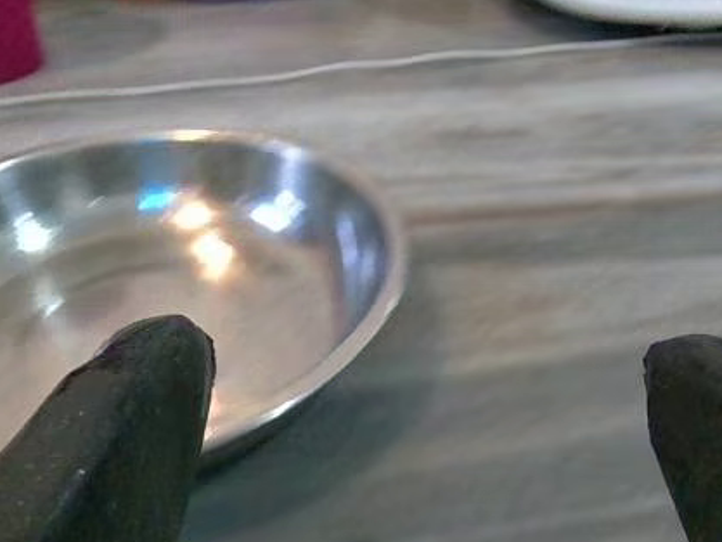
<question>Please determine whether the surface at <515, 447> is closer to the camera than the surface at <435, 32>. Reply YES or NO.</question>
<answer>YES</answer>
<question>Which is at less depth: the surface at <580, 132> or the surface at <212, 272>?</question>
<answer>the surface at <212, 272></answer>
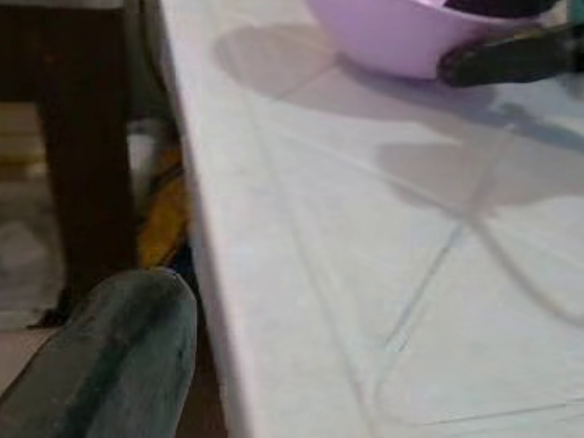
<question>Please determine whether the surface at <498, 274> is closer to the camera than the surface at <249, 160>. Reply YES or NO.</question>
<answer>YES</answer>
<question>Which is at less depth: the surface at <441, 12> or the surface at <108, 328>?</question>
<answer>the surface at <108, 328></answer>
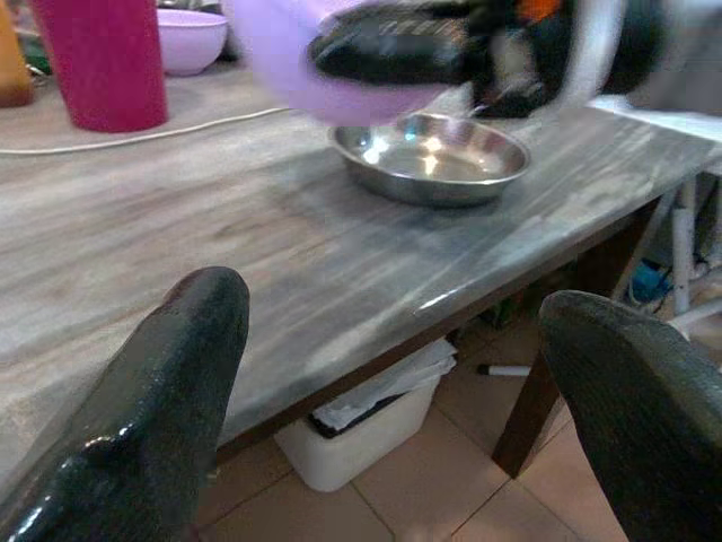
<question>Please determine whether the surface at <296, 36> is closer to the camera than the surface at <425, 233>. Reply YES or NO.</question>
<answer>YES</answer>
<question>Which is at less depth: the surface at <244, 237> or the surface at <482, 18>?</question>
<answer>the surface at <482, 18></answer>
